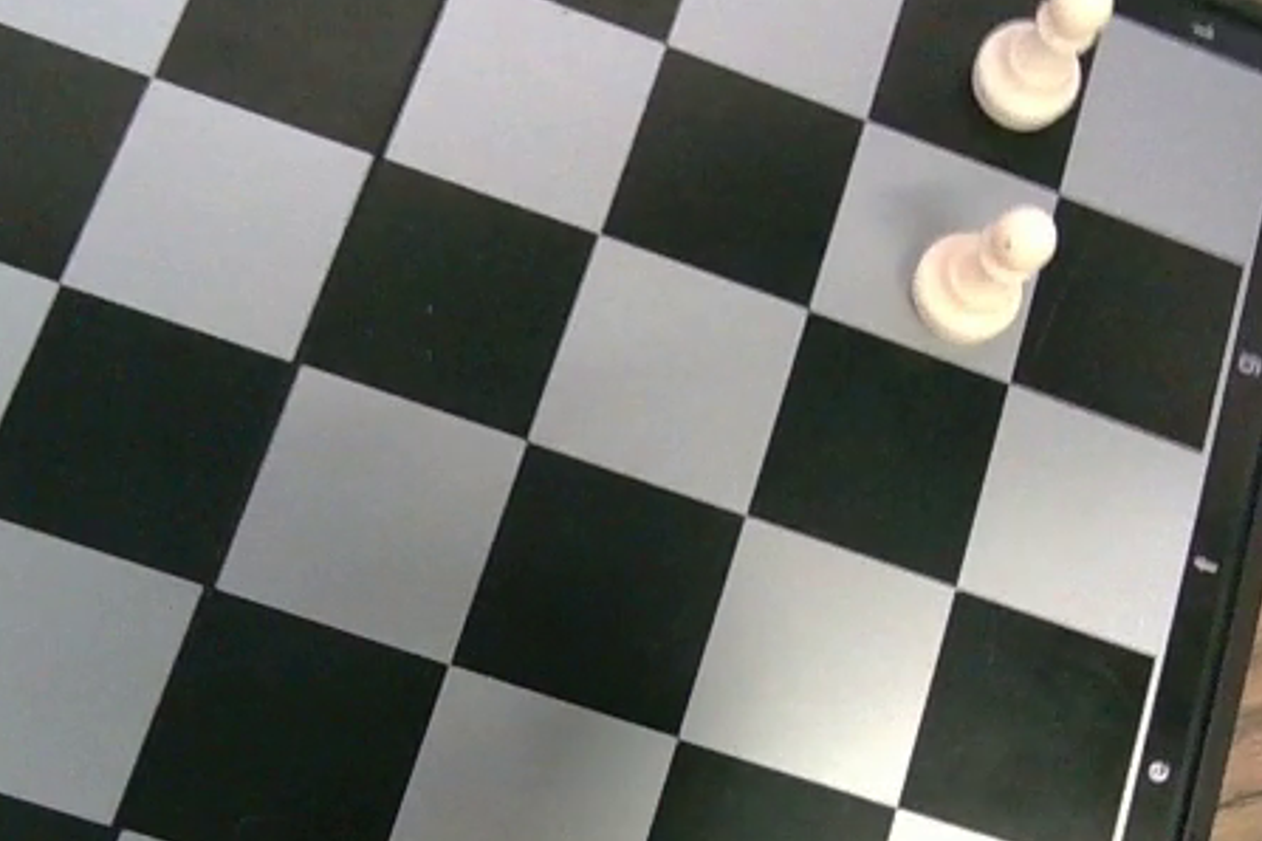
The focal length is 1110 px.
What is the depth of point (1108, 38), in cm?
17.2
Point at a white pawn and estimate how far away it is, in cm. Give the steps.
Location: (1026, 69)
Endpoints: (1020, 20), (1080, 80)
Size in pixels = sqrt((1080 - 1020)**2 + (80 - 20)**2) = 85 px
True size ~ 1.3 cm
Depth = focal length * true size / size in pixels = 1110 * 1.3 / 85 = 17.0 cm
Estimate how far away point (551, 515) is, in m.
0.149
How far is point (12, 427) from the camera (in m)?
0.141
